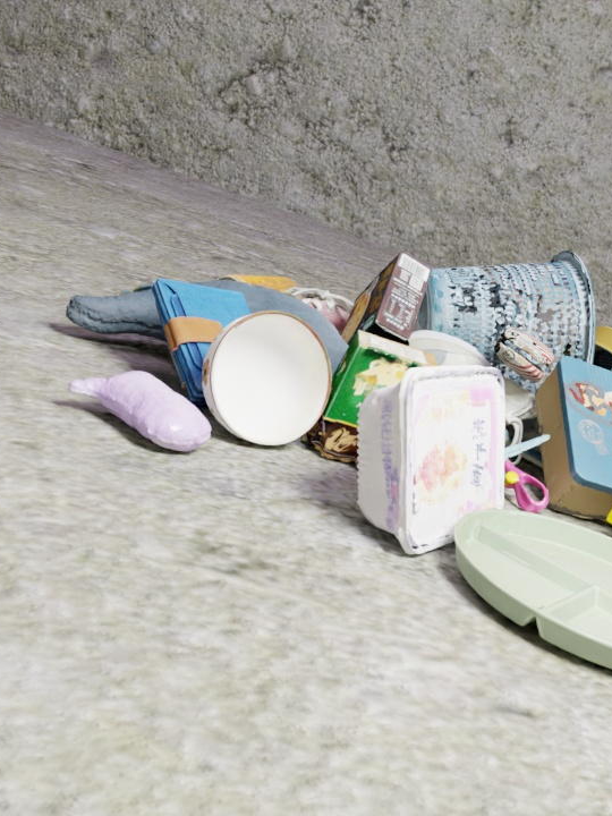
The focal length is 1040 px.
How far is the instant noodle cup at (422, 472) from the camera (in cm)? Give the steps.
Opposite edges: (425, 365), (423, 553)
Real span ≈ 14.9 cm
Span in the image = √((425 - 423)² + (553 - 365)²) = 188 px
Depth = focal length · real span / span in the image = 1040 · 14.9 / 188 = 82.4 cm
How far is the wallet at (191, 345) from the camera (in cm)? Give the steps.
Opposite edges: (201, 284), (201, 405)
Real span ≈ 11.2 cm
Span in the image = 405 - 284 = 121 px
Depth = focal length · real span / span in the image = 1040 · 11.2 / 121 = 96.3 cm
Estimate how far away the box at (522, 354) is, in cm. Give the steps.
Opposite edges: (500, 338), (550, 372)
Real span ≈ 6.6 cm
Span in the image = √((550 - 500)² + (372 - 338)²) = 60 px
Depth = focal length · real span / span in the image = 1040 · 6.6 / 60 = 114.4 cm
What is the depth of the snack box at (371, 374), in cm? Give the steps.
Opposite edges: (394, 340), (336, 461)
Real span ≈ 12.3 cm
Span in the image = √((394 - 336)² + (461 - 340)²) = 134 px
Depth = focal length · real span / span in the image = 1040 · 12.3 / 134 = 95.5 cm
